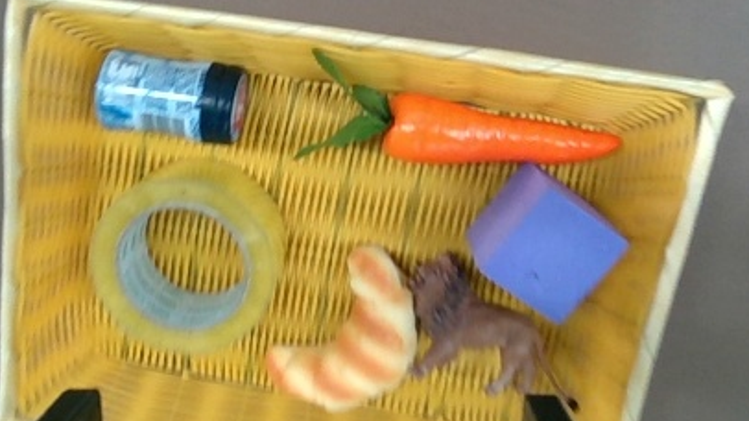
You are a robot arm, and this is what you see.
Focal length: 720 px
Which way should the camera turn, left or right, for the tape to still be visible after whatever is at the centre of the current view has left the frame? left
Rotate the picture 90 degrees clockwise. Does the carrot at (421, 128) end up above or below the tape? below
